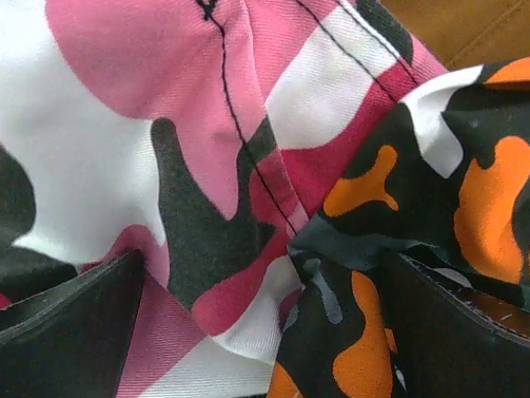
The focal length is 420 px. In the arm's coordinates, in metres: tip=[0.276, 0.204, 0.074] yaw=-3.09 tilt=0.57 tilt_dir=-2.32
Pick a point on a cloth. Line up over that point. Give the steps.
Cloth: at (479, 8)
Where the gripper would land: (262, 251)
Error right in the picture ~ 0.095 m
Error up in the picture ~ 0.076 m
Picture right, in the arm's axes = (cos(yaw), sin(yaw)) = (cos(-3.09), sin(-3.09)) = (-0.999, -0.052)
Picture up, in the arm's axes = (-sin(yaw), cos(yaw)) = (0.052, -0.999)
Move = error right * picture right + error up * picture up = 0.095 * (-0.999, -0.052) + 0.076 * (0.052, -0.999) = (-0.091, -0.081) m
Target = tip + move = (0.276, 0.204) + (-0.091, -0.081) = (0.185, 0.123) m
Distance to move = sqrt((-0.091)**2 + (-0.081)**2) = 0.122 m
Already lined up (within 0.02 m)? 0.122 >= 0.02, so no
